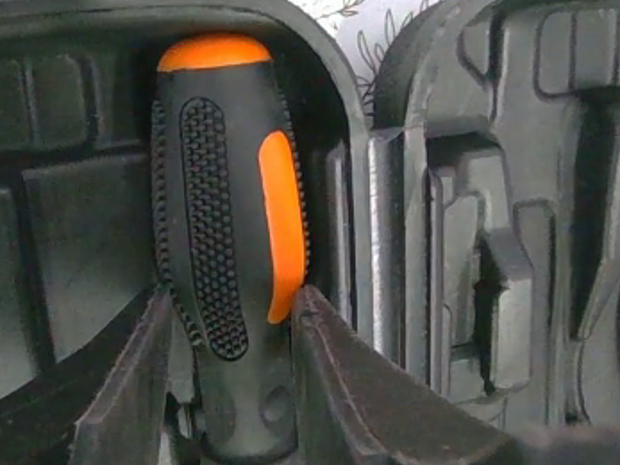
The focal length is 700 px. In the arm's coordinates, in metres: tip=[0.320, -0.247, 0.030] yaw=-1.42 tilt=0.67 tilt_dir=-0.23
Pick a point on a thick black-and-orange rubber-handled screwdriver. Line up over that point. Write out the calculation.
Thick black-and-orange rubber-handled screwdriver: at (227, 179)
Going straight down, the gripper lands at: (227, 302)
Error right in the image ≈ -0.004 m
Error up in the image ≈ 0.029 m
Image right, in the arm's axes = (cos(yaw), sin(yaw)) = (cos(-1.42), sin(-1.42)) = (0.150, -0.989)
Image up, in the arm's axes = (-sin(yaw), cos(yaw)) = (0.989, 0.150)
Move = error right × image right + error up × image up = -0.004 × (0.150, -0.989) + 0.029 × (0.989, 0.150) = (0.028, 0.008) m
Target = tip + move = (0.320, -0.247) + (0.028, 0.008) = (0.348, -0.239) m
Length of the move = √(0.028² + 0.008²) = 0.029 m
Lined up before moving (within 0.02 m)? 0.029 ≥ 0.02, so no
